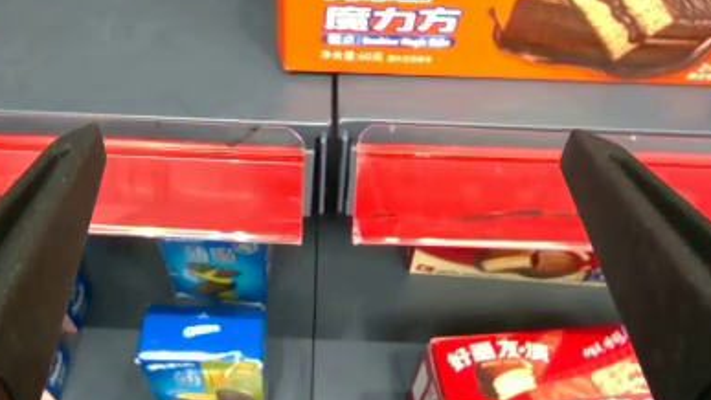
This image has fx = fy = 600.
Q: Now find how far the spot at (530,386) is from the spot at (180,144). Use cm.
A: 37.0 centimetres
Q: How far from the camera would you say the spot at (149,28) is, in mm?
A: 248 millimetres
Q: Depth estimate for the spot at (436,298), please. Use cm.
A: 63.1 centimetres
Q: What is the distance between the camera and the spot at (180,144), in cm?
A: 21.6 centimetres
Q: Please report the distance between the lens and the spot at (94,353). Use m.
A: 0.561 metres
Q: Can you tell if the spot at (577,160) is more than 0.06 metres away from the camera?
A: yes
